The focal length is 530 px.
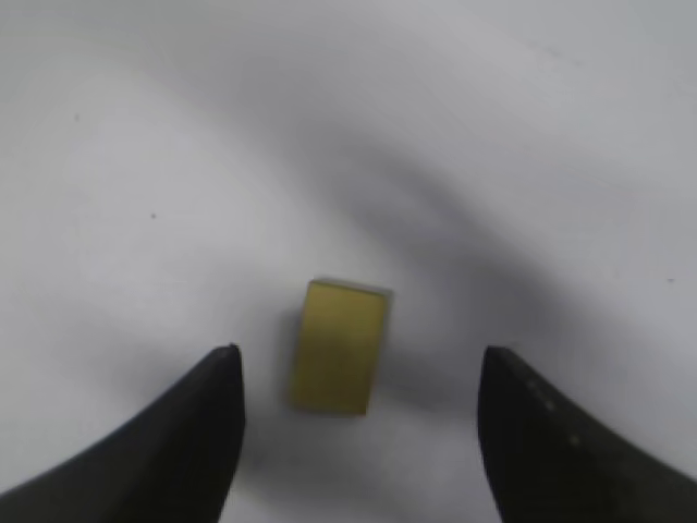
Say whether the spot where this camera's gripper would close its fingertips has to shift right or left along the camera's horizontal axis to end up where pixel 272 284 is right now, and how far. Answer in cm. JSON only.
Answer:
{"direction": "left", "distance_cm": 2.4}

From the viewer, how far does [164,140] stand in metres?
0.15

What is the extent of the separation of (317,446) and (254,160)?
81mm

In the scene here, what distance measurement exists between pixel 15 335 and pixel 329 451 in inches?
3.57

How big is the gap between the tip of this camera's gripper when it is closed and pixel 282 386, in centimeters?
3.6

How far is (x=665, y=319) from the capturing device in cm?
15.4

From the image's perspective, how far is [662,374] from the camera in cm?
15.3

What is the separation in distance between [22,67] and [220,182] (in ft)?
0.20

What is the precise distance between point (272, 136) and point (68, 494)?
10.4 centimetres

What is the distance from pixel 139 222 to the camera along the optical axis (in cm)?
14.8

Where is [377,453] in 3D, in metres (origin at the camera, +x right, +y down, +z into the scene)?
(0.008, 0.059, 0.149)

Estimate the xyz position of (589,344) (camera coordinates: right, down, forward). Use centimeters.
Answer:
(6.8, 2.9, 15.2)

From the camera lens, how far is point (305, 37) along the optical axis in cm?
15.0

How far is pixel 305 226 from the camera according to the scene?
0.490 ft

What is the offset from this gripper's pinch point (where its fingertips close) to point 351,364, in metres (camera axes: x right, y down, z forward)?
(-0.002, -0.004, 0.018)

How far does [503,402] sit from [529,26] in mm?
107

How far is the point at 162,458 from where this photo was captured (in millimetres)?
76

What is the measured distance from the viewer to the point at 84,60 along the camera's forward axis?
0.485ft

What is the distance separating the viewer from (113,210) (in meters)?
0.15

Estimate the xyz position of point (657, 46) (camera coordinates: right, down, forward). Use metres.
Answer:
(0.088, -0.056, 0.155)

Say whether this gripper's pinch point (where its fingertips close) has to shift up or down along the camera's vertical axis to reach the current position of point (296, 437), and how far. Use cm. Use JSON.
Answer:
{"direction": "down", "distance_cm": 1.9}

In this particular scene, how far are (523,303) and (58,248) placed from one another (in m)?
0.13
